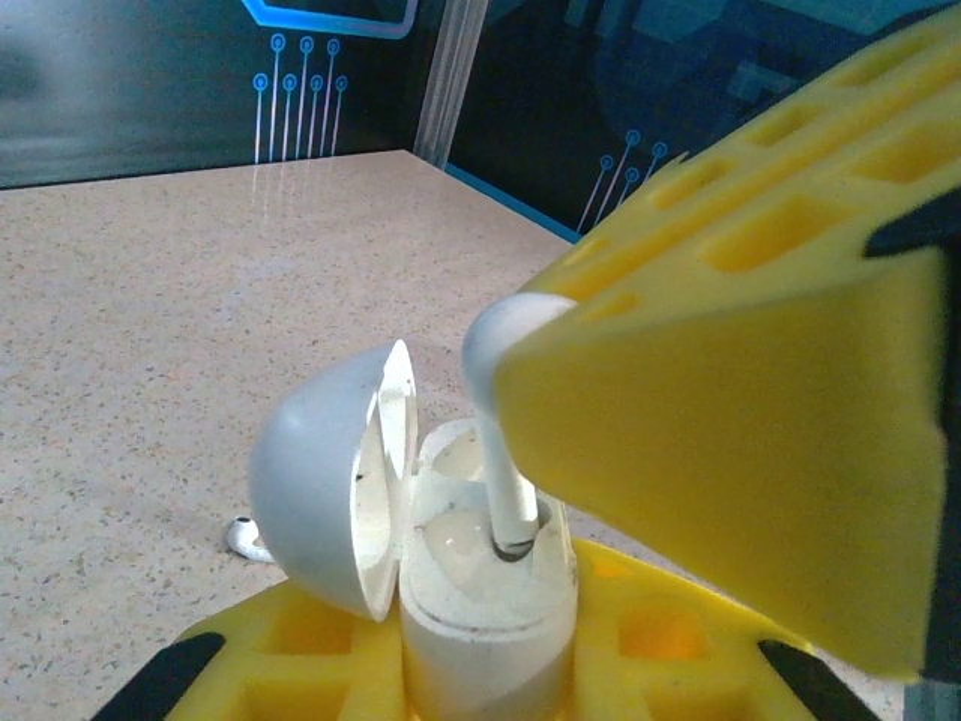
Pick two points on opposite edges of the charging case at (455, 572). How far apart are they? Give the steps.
Real span ≈ 4.4 cm
Endpoints: (288, 396), (562, 684)
Span in pixels = √((562 - 288)² + (684 - 396)²) = 398 px
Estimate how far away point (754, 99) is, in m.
0.61
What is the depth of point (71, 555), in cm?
25.9
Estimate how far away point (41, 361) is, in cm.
34.1
